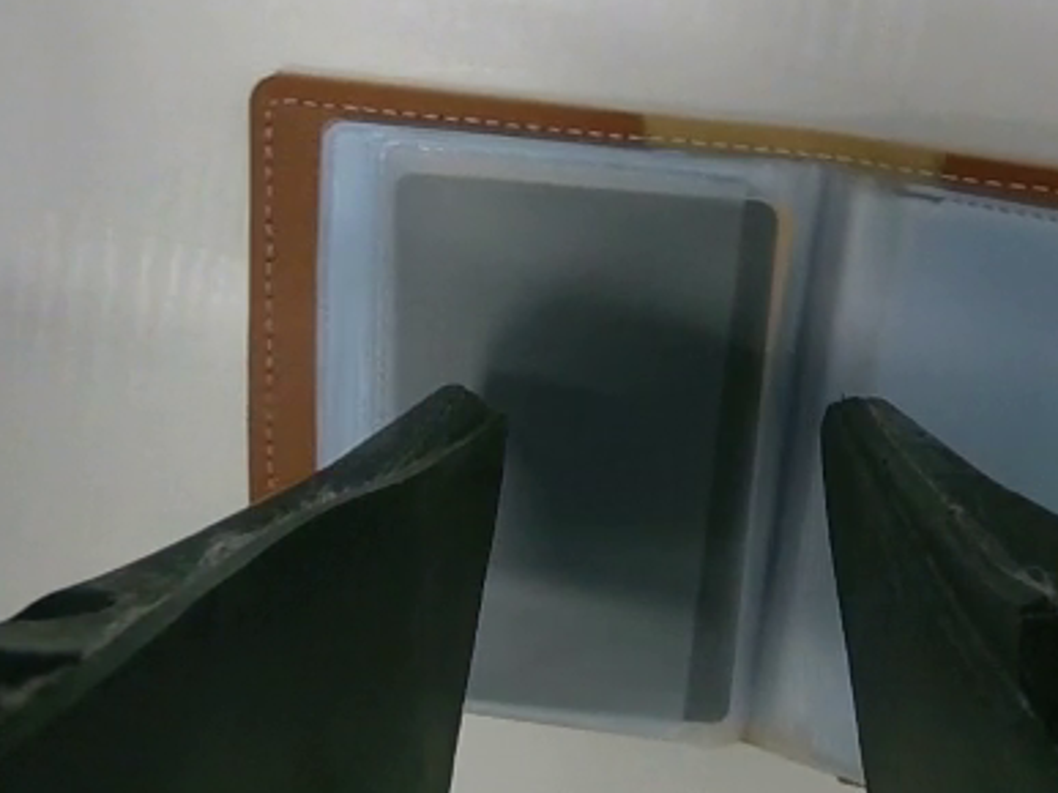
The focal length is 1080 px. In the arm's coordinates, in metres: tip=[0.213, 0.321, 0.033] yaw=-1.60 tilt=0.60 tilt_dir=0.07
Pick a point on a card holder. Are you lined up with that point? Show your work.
Card holder: at (662, 293)
Going straight down, the gripper lands at: (664, 395)
Offset right in the picture ~ 0.000 m
Offset up in the picture ~ 0.015 m
Picture right, in the arm's axes = (cos(yaw), sin(yaw)) = (cos(-1.60), sin(-1.60)) = (-0.029, -1.000)
Picture up, in the arm's axes = (-sin(yaw), cos(yaw)) = (1.000, -0.029)
Move = offset right * picture right + offset up * picture up = 0.000 * (-0.029, -1.000) + 0.015 * (1.000, -0.029) = (0.015, 0.000) m
Target = tip + move = (0.213, 0.321) + (0.015, 0.000) = (0.228, 0.321) m
Length of the move = sqrt(0.015**2 + 0.000**2) = 0.015 m
Lined up (within 0.02 m)? 0.015 < 0.02, so yes
